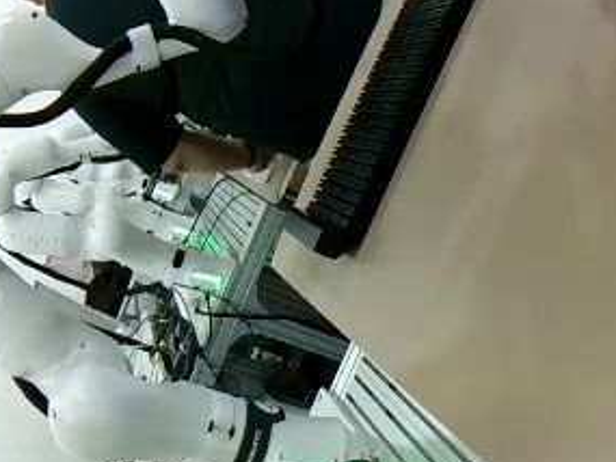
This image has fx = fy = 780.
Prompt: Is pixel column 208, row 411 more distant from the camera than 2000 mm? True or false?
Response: False.

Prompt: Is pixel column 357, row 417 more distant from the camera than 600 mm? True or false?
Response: True.

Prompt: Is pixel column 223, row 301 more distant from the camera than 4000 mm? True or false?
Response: False.

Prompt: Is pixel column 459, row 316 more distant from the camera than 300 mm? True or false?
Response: True.

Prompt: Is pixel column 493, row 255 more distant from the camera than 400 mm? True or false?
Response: True.

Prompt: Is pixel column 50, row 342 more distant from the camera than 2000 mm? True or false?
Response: False.

